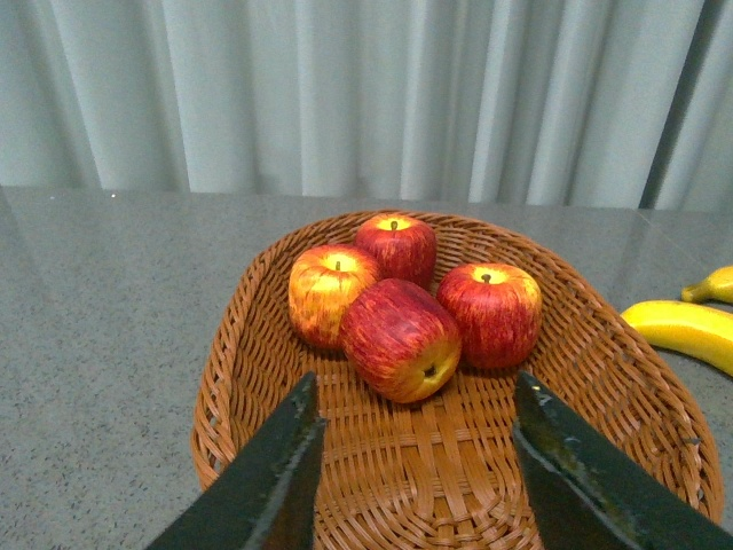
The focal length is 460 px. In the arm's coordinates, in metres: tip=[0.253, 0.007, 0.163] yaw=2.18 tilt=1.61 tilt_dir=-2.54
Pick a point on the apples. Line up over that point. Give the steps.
Apples: at (402, 337)
Where the gripper would land: below the image
Offset right in the image ≈ 0.013 m
Offset up in the image ≈ 0.131 m
Image right, in the arm's axes = (cos(yaw), sin(yaw)) = (cos(2.18), sin(2.18)) = (-0.572, 0.820)
Image up, in the arm's axes = (-sin(yaw), cos(yaw)) = (-0.820, -0.572)
Move = offset right × image right + offset up × image up = 0.013 × (-0.572, 0.820) + 0.131 × (-0.820, -0.572) = (-0.115, -0.064) m
Goal = tip + move = (0.253, 0.007) + (-0.115, -0.064) = (0.138, -0.057) m
Distance to move = √((-0.115)² + (-0.064)²) = 0.132 m
Lined up before moving (within 0.02 m)? 0.132 ≥ 0.02, so no
